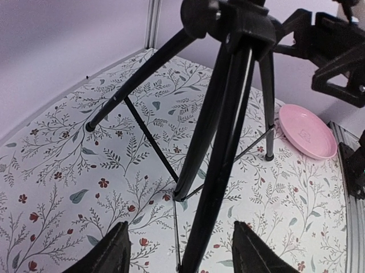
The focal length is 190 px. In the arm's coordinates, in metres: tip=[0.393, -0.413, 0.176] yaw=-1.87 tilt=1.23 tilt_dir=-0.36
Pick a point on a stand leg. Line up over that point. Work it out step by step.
Stand leg: pixel (219, 148)
Spot straight below the gripper: (158, 264)
Gap right in the image ≈ 0.015 m
Gap up in the image ≈ 0.034 m
Image right, in the arm's axes = (cos(yaw), sin(yaw)) = (cos(-1.87), sin(-1.87)) = (-0.295, -0.956)
Image up, in the arm's axes = (-sin(yaw), cos(yaw)) = (0.956, -0.295)
Move = gap right * image right + gap up * image up = 0.015 * (-0.295, -0.956) + 0.034 * (0.956, -0.295) = (0.028, -0.024) m
New position = tip + move = (0.393, -0.413) + (0.028, -0.024) = (0.421, -0.437) m
Length of the move = sqrt(0.028^2 + (-0.024)^2) = 0.037 m
Already lined up (within 0.02 m)? 0.037 >= 0.02, so no
